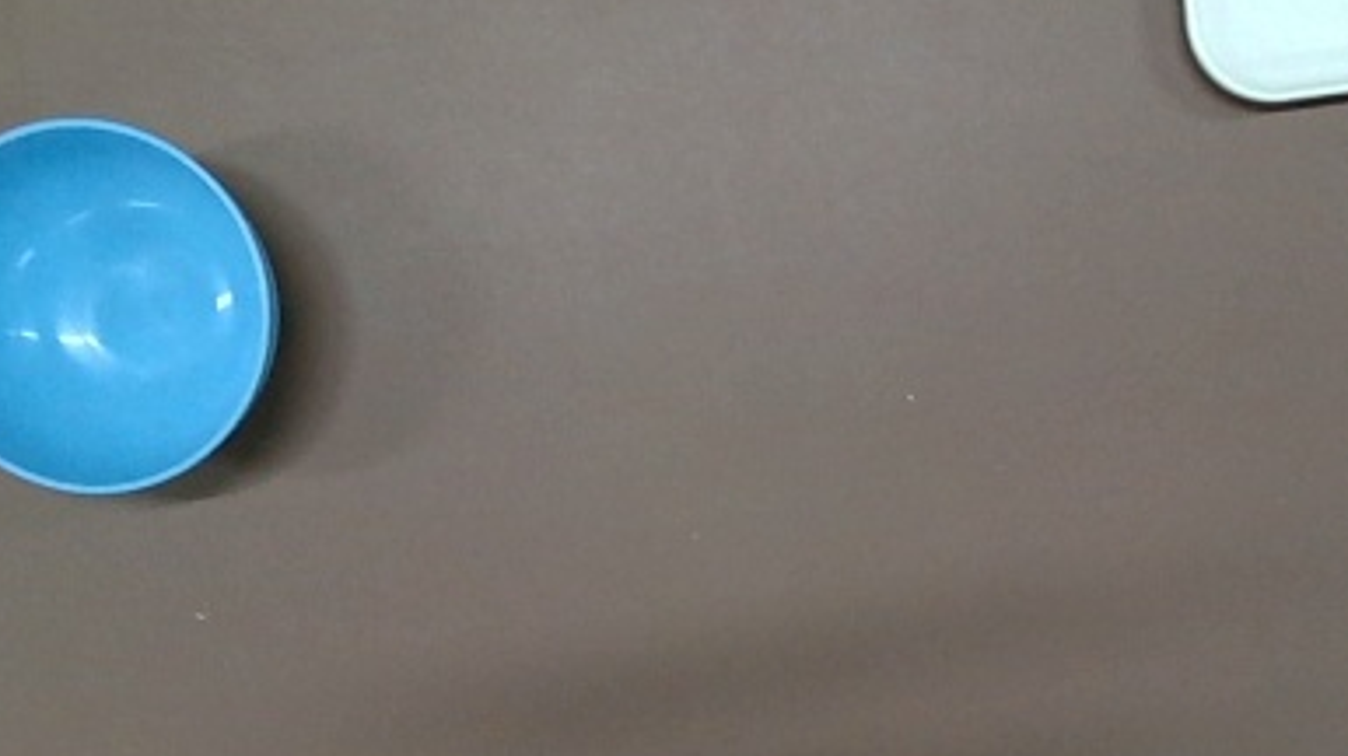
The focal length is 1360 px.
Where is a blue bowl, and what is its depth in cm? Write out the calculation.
Position in the image: (85, 278)
Opposite edges: (89, 120), (89, 491)
Size in the image = 491 - 120 = 371 px
Real size: about 13.5 cm
Depth = focal length * real size / size in the image = 1360 * 13.5 / 371 = 49.5 cm
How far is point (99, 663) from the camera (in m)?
0.559
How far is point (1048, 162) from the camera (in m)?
0.528
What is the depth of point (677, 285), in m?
0.536
